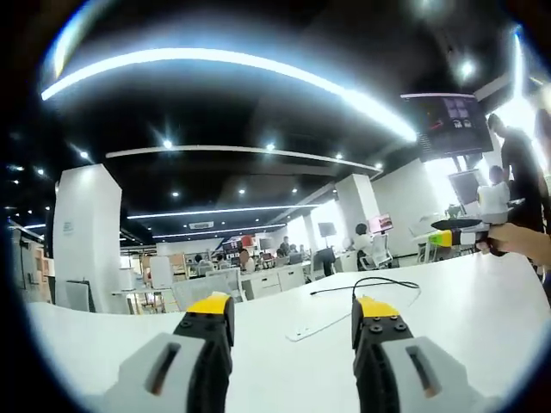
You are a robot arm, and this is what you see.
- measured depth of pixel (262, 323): 21.2 in
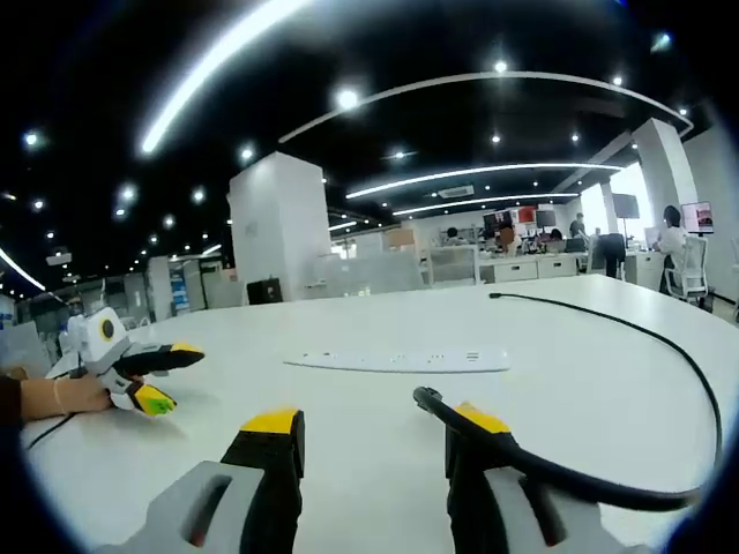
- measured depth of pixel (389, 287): 44.8 in
